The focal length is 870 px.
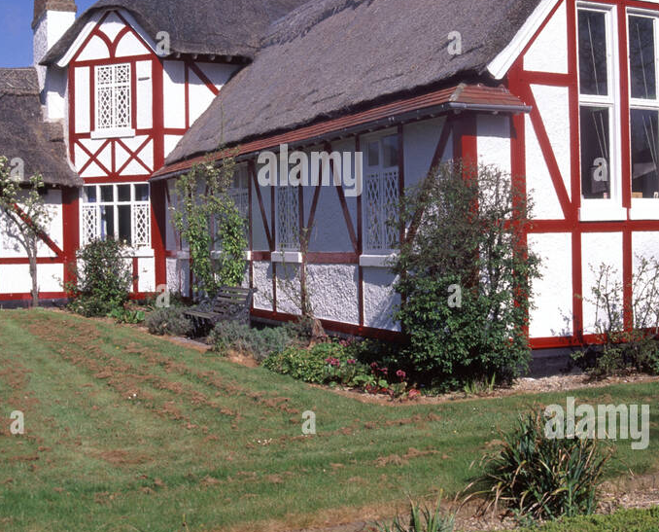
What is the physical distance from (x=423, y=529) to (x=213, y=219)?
12575 millimetres

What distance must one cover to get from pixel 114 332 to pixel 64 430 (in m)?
7.71

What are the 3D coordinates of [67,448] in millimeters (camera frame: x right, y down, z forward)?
(-2399, 1666, 8019)

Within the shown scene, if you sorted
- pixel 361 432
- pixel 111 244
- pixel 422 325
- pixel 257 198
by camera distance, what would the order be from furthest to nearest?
pixel 111 244
pixel 257 198
pixel 422 325
pixel 361 432

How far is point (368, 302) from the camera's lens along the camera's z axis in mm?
12104

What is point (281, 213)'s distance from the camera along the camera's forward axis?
48.8 ft

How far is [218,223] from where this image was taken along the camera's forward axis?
16.7m

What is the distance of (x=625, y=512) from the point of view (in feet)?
15.9

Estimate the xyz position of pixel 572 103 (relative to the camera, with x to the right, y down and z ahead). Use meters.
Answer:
(3.07, -2.06, 10.97)

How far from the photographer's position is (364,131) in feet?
38.6

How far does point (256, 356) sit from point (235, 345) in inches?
31.4

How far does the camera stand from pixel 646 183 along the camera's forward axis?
11.9m

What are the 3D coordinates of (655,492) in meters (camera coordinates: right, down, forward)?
(2.53, 1.75, 6.93)

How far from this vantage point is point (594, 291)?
1104 centimetres

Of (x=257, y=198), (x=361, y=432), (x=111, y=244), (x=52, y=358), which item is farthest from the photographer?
(x=111, y=244)

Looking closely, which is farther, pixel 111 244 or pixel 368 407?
pixel 111 244

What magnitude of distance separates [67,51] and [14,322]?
7.22m

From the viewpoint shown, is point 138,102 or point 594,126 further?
point 138,102

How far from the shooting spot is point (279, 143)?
1370 cm

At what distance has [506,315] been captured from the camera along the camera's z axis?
10019 millimetres

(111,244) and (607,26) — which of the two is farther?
(111,244)

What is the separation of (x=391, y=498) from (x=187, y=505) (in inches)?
58.0

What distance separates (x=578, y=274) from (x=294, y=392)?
12.6 ft
